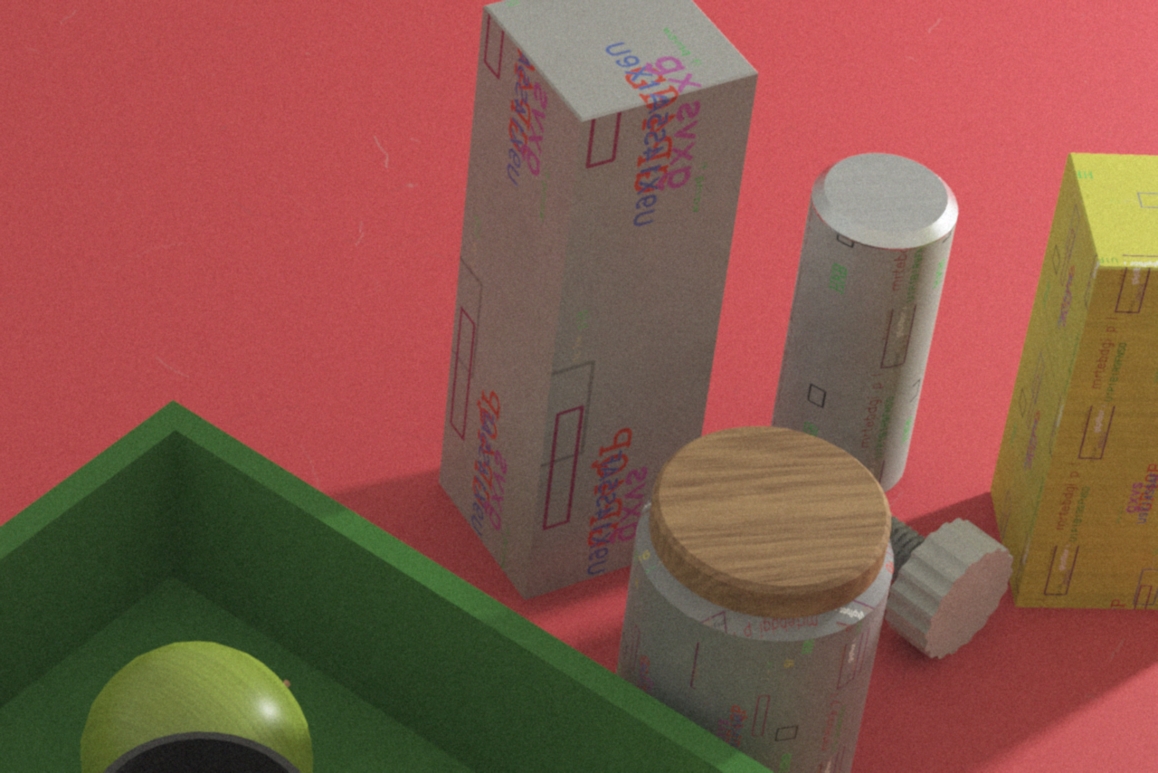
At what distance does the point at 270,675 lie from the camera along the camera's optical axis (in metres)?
1.207

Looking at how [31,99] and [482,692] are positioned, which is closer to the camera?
[482,692]

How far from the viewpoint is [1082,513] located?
1330mm

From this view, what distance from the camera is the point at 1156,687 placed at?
133.8 centimetres

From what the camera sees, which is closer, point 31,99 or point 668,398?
point 668,398

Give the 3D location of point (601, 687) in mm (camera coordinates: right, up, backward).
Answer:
(7, -99, -1210)

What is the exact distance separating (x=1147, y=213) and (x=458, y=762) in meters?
0.305

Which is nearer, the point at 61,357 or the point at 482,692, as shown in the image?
the point at 482,692

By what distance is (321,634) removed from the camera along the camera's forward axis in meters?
1.290

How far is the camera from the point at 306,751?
1.206 m

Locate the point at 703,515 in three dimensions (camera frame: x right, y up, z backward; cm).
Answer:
(4.0, -4.2, -119.6)

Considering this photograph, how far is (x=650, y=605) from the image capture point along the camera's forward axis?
120.5 centimetres

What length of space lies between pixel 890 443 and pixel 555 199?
21.1 centimetres

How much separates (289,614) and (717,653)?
0.179 meters

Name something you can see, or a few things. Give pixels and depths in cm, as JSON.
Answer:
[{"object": "can", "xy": [866, 308], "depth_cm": 132.4}, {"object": "jar", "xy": [761, 594], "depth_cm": 117.5}]

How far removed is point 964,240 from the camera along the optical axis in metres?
1.519

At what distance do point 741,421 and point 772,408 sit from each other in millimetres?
15

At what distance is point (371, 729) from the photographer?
4.211 ft
